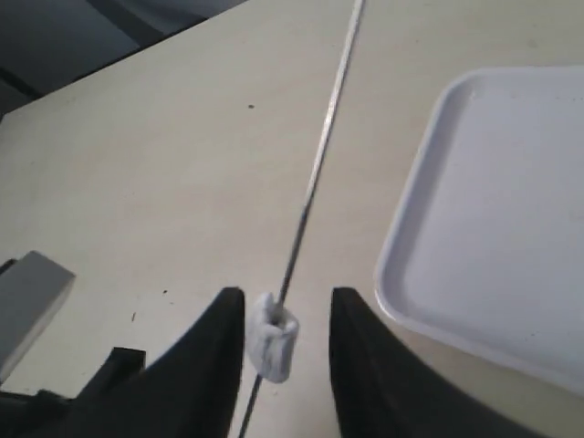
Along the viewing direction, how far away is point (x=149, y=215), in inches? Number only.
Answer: 20
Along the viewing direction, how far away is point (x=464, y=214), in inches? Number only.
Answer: 12
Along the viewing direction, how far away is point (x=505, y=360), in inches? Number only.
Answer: 10
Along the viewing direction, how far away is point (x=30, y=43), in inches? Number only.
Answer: 52
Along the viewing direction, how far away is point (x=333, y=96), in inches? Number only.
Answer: 17
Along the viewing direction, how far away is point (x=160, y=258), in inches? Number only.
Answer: 18
